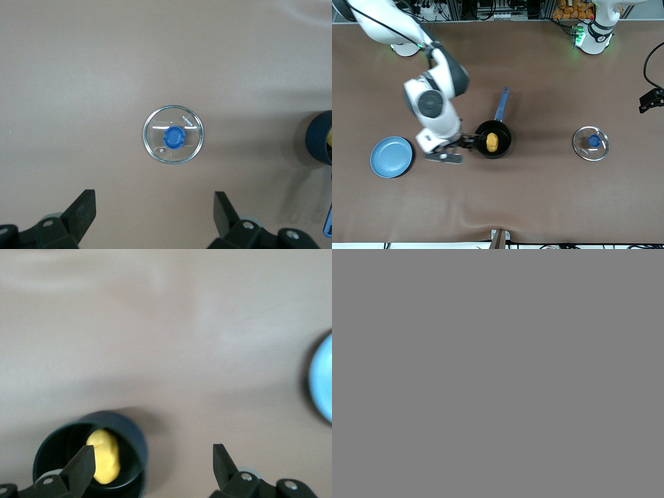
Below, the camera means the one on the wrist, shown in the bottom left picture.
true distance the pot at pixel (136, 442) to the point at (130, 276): 11 in
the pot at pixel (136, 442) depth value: 12 in
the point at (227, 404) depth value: 15 in
